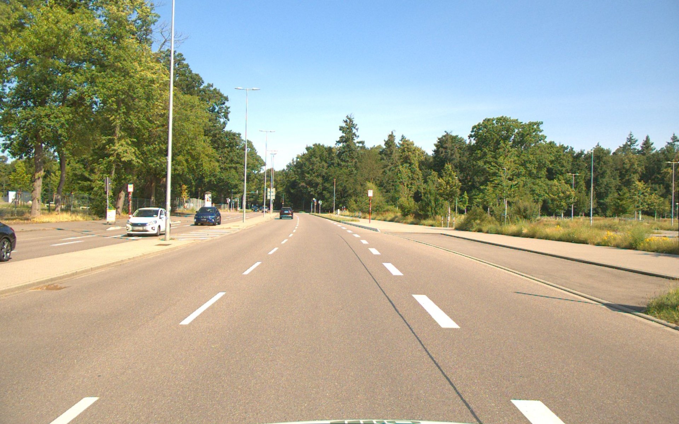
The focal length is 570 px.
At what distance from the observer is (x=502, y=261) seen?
54.5 feet

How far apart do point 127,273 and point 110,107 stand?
35327 millimetres

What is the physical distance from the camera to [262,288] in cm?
1082

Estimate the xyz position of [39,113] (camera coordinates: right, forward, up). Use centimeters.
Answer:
(-2121, 3957, 631)

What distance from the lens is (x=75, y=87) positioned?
3995 centimetres

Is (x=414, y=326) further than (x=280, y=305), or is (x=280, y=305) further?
(x=280, y=305)

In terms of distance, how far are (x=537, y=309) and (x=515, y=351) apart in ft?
9.21

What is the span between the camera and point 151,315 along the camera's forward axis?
318 inches

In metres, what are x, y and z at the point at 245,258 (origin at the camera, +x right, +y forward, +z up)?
(-2.95, 16.98, -1.41)

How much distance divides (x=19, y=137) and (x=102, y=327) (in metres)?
38.9

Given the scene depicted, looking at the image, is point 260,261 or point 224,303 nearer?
point 224,303

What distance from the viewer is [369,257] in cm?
1732

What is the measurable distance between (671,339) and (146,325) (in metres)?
6.56

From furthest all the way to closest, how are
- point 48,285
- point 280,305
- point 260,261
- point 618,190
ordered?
point 618,190 → point 260,261 → point 48,285 → point 280,305

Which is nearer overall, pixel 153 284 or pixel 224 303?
pixel 224 303

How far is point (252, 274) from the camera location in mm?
12962

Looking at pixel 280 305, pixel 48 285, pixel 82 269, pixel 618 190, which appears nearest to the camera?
pixel 280 305

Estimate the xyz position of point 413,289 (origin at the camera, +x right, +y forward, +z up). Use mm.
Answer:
(1267, 10639, -1446)

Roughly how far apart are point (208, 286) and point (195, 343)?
474 centimetres

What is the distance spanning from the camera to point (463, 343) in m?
6.42

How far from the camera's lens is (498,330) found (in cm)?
730

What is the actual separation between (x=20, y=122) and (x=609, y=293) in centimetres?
4157

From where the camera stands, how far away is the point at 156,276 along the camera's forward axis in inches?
496
